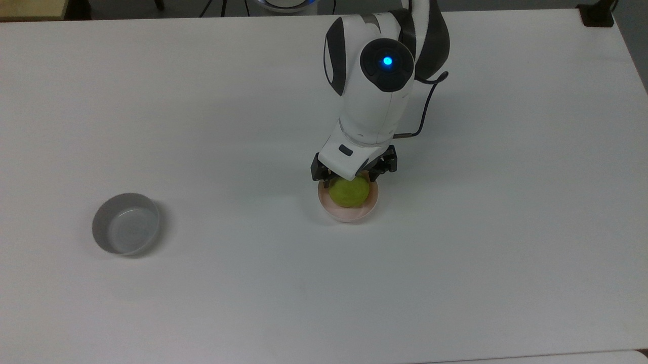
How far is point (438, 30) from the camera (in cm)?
63.1
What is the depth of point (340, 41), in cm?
61.6
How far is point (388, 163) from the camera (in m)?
0.802
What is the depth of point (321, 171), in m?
0.787
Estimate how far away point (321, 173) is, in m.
0.792
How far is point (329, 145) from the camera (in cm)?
66.9
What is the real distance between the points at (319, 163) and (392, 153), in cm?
12.9
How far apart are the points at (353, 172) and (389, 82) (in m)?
0.156
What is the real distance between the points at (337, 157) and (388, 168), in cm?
18.2
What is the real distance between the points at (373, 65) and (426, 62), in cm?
12.7
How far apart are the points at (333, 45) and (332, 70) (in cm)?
3.4
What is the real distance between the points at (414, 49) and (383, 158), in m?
0.220
